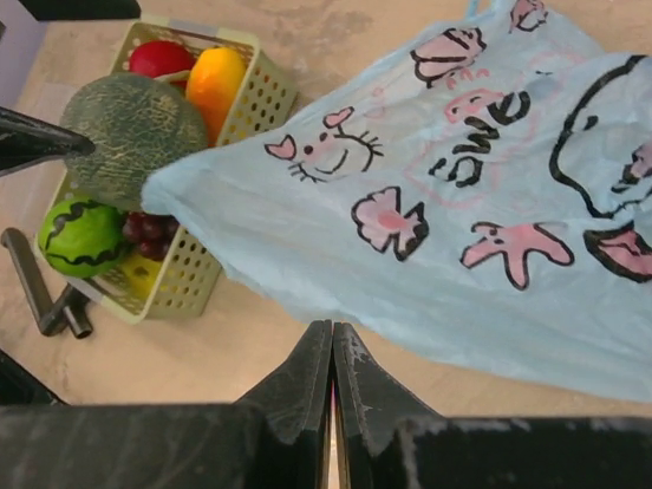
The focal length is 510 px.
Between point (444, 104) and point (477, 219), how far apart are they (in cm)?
7.1

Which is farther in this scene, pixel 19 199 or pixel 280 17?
pixel 19 199

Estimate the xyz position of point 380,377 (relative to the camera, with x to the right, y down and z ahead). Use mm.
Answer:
(11, 25, 98)

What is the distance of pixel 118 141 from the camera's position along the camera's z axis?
1.295ft

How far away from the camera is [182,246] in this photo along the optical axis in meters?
0.489

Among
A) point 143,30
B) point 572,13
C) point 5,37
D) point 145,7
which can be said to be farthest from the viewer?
point 5,37

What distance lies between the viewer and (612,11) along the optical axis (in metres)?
0.407

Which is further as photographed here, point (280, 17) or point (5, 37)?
point (5, 37)

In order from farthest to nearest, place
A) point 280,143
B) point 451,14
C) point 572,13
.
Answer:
point 451,14 > point 572,13 > point 280,143

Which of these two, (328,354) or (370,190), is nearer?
(328,354)

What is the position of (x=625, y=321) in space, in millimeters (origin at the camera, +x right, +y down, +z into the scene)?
(140, 36, 234)

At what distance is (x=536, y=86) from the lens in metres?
0.279

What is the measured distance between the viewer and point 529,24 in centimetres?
30.4

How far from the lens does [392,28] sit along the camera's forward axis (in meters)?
0.509

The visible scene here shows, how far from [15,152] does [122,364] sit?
1.237ft

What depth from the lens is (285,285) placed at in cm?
29.5

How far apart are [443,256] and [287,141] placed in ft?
0.407

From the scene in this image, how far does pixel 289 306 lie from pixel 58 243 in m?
0.299

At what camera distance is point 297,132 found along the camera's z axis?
0.319 m

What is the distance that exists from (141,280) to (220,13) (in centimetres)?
34.7

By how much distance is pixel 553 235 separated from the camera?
252 millimetres

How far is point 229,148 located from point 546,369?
0.226 metres

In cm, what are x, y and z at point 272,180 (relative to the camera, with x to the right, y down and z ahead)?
(-3.2, -3.8, 30.9)
